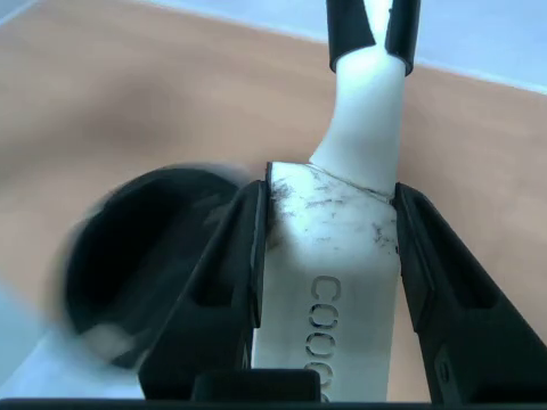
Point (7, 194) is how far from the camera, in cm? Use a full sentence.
The estimated depth of point (7, 194) from the camera is 57.1cm.

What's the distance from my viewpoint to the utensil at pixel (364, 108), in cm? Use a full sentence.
Seen from the camera, the utensil at pixel (364, 108) lies at a depth of 11.5cm.

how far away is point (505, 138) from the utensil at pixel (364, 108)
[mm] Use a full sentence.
In the real scene, the utensil at pixel (364, 108) and point (505, 138) are separated by 426mm, point to point.

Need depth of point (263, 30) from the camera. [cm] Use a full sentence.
The distance from the camera to point (263, 30) is 66.7cm.

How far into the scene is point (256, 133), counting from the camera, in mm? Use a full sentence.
In this image, the depth of point (256, 133) is roughly 530mm.

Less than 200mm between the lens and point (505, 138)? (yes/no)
No

